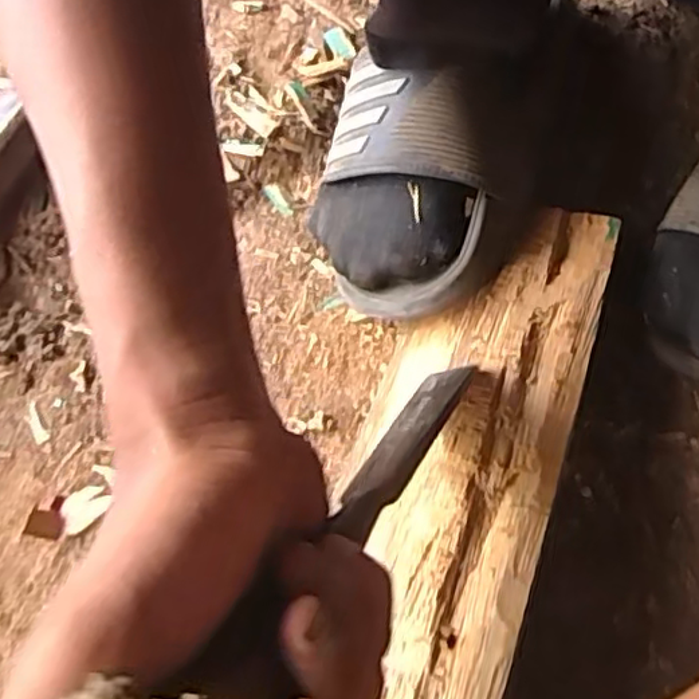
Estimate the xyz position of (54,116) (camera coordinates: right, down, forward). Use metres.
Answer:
(-0.087, -0.074, 0.243)

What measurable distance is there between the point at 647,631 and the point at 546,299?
0.477 feet

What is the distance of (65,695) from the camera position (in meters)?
0.173

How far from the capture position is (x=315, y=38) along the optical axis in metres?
0.491

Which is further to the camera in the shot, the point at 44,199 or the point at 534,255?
the point at 44,199

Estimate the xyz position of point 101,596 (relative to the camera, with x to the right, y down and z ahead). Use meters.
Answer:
(-0.048, 0.048, 0.184)

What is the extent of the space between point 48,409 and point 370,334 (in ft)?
0.530

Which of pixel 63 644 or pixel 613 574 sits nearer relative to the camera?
pixel 63 644

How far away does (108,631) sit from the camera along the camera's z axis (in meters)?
0.181

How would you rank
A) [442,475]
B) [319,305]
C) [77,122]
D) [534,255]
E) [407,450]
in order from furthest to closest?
[319,305] → [534,255] → [442,475] → [407,450] → [77,122]

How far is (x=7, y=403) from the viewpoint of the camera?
0.431 metres

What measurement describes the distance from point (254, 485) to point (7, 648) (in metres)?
0.226

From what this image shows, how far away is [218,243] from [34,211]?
253 mm

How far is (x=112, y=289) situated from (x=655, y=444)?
0.252 m

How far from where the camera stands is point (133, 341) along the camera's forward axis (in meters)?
0.221

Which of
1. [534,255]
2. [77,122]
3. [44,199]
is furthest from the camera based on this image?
[44,199]

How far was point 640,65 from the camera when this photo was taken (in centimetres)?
44.2

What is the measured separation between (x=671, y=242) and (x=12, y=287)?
35.6 centimetres

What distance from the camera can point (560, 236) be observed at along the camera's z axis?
360 millimetres

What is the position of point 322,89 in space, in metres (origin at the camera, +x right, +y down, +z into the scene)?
(-0.015, -0.166, 0.464)

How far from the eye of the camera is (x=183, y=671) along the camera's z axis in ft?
0.640

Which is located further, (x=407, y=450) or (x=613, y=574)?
(x=613, y=574)

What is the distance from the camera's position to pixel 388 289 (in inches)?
14.31
